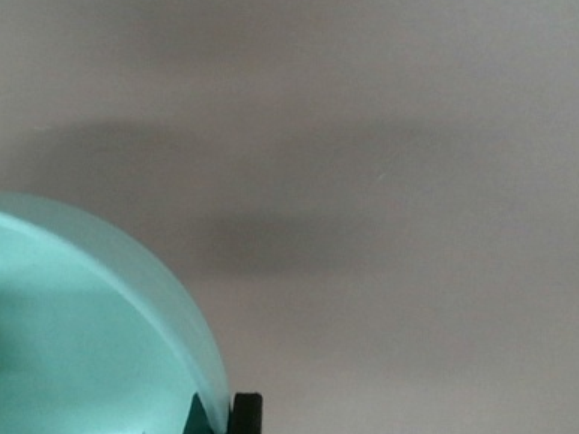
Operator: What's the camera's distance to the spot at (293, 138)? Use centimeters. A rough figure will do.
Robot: The spot at (293, 138) is at a depth of 26 cm.
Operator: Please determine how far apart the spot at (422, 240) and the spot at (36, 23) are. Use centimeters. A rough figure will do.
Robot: Straight-line distance, the spot at (422, 240) to the spot at (36, 23): 20 cm.
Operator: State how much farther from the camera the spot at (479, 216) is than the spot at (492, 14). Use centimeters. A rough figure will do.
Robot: The additional distance from the camera to the spot at (479, 216), beyond the spot at (492, 14), is 4 cm.
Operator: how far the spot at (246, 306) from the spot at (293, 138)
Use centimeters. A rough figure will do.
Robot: Measured point to point, the spot at (246, 306) and the spot at (293, 138) are 9 cm apart.
